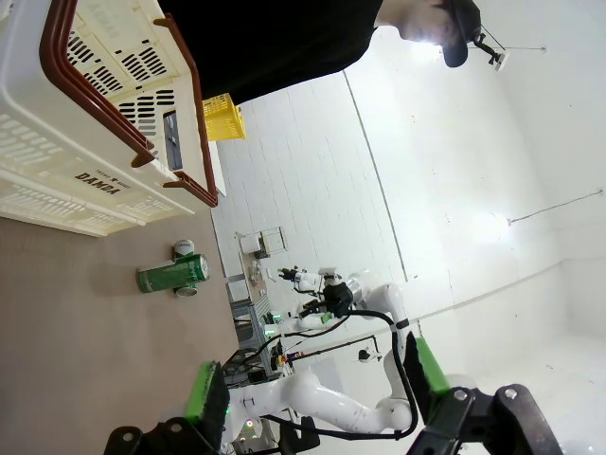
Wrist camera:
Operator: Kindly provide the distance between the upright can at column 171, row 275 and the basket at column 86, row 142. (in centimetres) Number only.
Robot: 41.1
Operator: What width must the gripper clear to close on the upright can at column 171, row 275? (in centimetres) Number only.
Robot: 4.5
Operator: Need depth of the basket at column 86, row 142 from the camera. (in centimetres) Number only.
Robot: 20.1
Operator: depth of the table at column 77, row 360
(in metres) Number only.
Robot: 0.343
